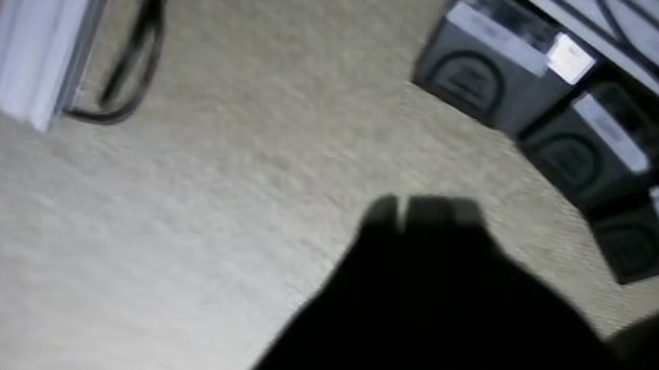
Q: For point x=404, y=19 and point x=221, y=153, which is farther from the camera?
A: point x=221, y=153
Q: Depth of point x=81, y=59 from the viewer (inches)?
A: ~26.1 inches
Q: How far is point x=625, y=238 from where the picture was taken (inches)?
A: ~24.4 inches
Q: Does point x=345, y=148 lie beyond 40 inches of the camera? Yes or no?
A: no
Q: Roughly how far is point x=625, y=238 from point x=81, y=59 in the actual scene (inches)?
A: ~21.2 inches
